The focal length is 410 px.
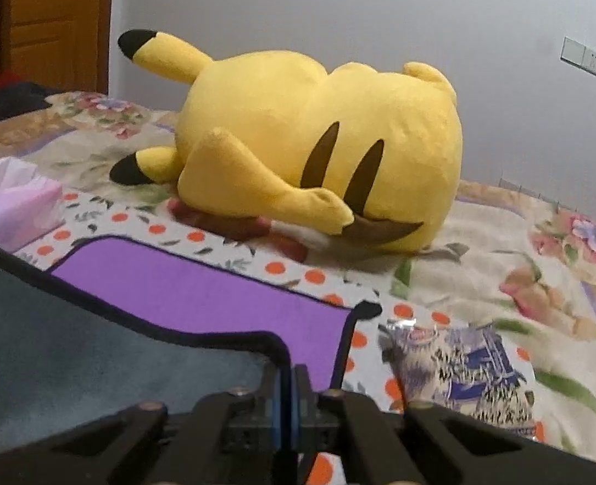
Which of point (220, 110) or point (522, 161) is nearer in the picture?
point (220, 110)

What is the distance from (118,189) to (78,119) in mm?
345

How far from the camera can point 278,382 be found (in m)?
0.12

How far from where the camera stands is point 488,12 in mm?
1165

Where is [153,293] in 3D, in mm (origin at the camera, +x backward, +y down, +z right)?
(-352, 45, -131)

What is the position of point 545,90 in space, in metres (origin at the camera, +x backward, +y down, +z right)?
(-1.208, -0.572, 0.896)

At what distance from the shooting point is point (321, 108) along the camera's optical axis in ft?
1.57

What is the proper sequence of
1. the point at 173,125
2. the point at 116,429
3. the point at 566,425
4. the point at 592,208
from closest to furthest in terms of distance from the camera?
the point at 116,429
the point at 566,425
the point at 173,125
the point at 592,208

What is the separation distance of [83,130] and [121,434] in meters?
0.83

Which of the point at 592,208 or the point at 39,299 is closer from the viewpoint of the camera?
the point at 39,299

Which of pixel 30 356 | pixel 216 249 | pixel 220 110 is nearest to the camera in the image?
pixel 30 356

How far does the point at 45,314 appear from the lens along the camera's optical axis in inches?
6.52

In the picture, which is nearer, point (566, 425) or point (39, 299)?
point (39, 299)

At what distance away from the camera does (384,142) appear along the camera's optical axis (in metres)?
0.44

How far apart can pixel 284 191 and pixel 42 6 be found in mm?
1559

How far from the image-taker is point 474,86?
130.6 cm

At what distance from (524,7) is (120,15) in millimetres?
1730

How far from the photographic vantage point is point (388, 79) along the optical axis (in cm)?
47.4

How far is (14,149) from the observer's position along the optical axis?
0.60 m

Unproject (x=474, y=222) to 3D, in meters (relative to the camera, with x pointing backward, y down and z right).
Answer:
(-0.633, -0.037, 0.292)

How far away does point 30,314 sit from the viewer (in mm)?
164

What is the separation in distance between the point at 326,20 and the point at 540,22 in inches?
31.51

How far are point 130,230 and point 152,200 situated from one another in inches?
4.52
